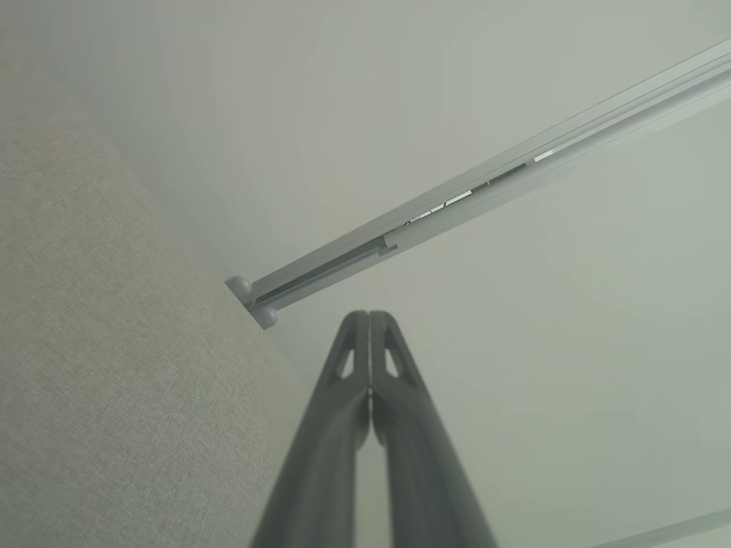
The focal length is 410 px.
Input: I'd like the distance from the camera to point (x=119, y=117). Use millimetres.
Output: 629
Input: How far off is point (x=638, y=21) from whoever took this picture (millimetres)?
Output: 548
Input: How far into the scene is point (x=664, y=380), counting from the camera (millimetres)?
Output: 791
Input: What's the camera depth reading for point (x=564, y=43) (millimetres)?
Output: 564
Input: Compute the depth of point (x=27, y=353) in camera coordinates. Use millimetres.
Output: 220
